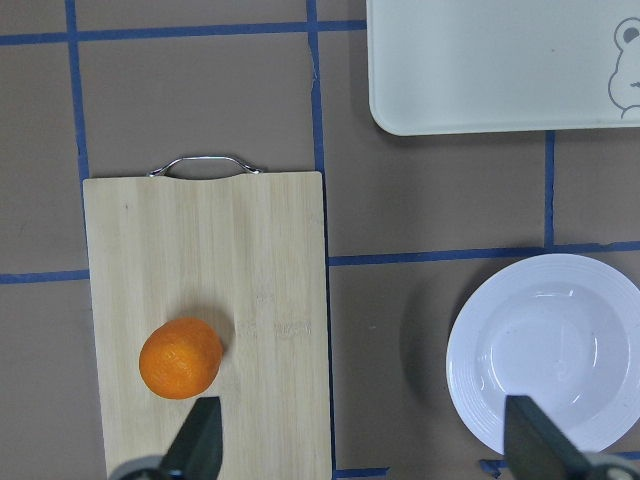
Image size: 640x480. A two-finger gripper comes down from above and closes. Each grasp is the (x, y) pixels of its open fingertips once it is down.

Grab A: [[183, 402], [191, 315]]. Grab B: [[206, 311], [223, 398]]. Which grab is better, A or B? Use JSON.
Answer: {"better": "A", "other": "slips"}

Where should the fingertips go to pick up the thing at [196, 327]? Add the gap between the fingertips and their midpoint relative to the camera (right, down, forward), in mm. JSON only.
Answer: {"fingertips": [[145, 329], [220, 384]], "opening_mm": 90, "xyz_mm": [-138, 115, 451]}

